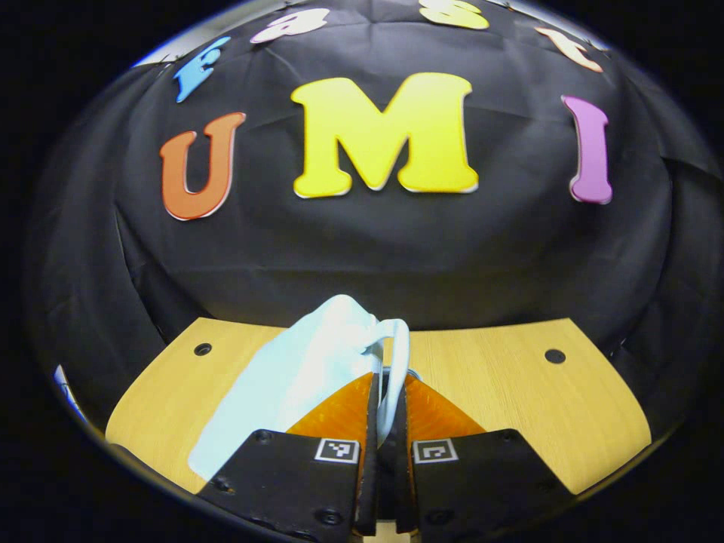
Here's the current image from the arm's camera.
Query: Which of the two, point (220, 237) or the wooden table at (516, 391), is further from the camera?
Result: Point (220, 237).
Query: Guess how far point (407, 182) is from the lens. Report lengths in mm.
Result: It's about 395 mm away.
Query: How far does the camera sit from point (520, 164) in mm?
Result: About 341 mm.
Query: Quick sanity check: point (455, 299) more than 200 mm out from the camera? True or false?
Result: true
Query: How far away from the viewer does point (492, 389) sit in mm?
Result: It's about 371 mm away.
